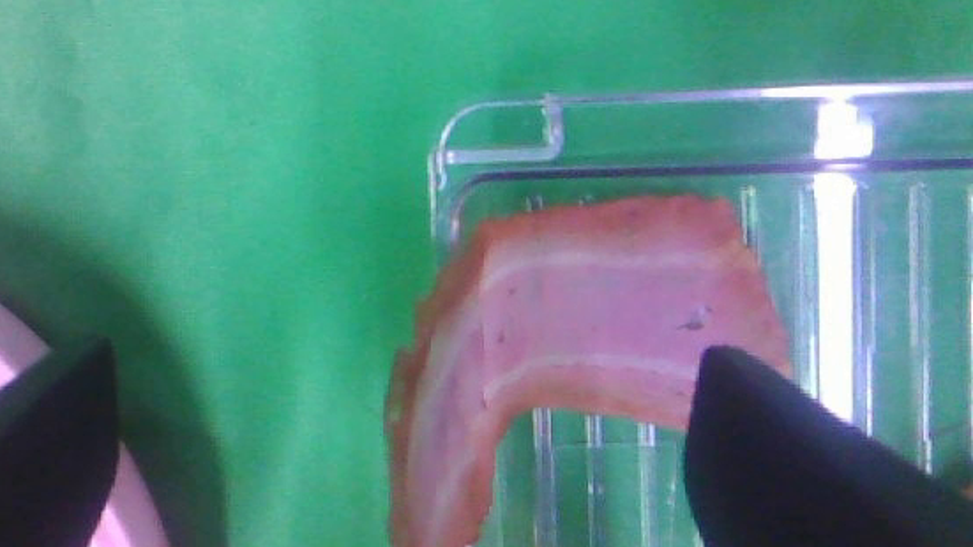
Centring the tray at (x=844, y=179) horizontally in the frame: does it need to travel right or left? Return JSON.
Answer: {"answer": "left"}
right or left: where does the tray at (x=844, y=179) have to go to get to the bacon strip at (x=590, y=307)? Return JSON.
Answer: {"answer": "left"}
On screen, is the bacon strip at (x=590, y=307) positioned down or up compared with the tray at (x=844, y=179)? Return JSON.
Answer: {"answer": "down"}
